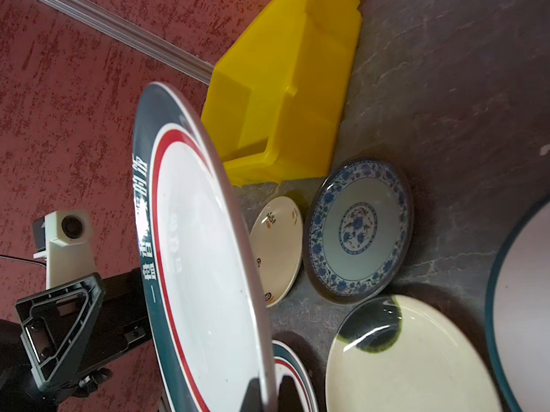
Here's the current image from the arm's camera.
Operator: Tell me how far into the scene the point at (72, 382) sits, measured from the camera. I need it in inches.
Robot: approximately 9.6 inches
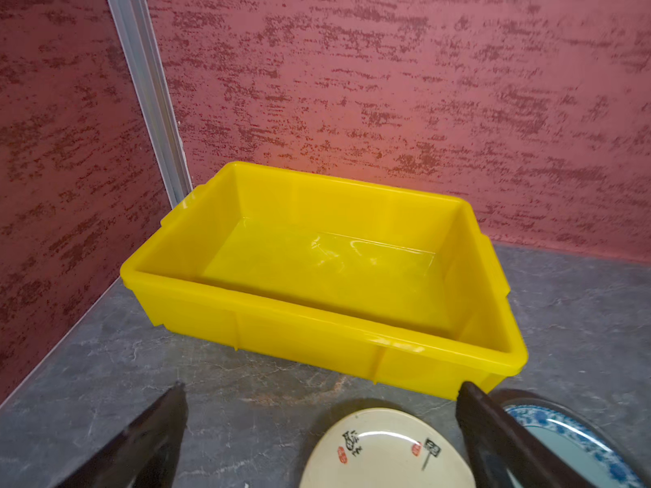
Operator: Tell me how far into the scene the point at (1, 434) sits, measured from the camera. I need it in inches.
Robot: approximately 9.3 inches
